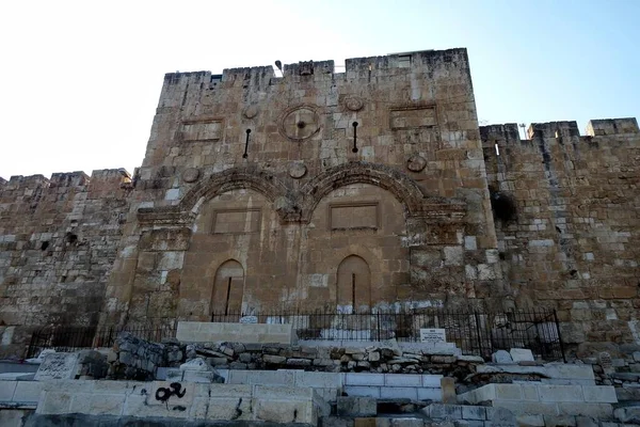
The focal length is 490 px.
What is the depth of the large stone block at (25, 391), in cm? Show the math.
Endpoints: (14, 391), (41, 391)
Actual span ≈ 34.6 cm
Span in the image = 41 - 14 = 27 px
Depth = focal length * actual span / span in the image = 490 * 34.6 / 27 = 627.9 cm
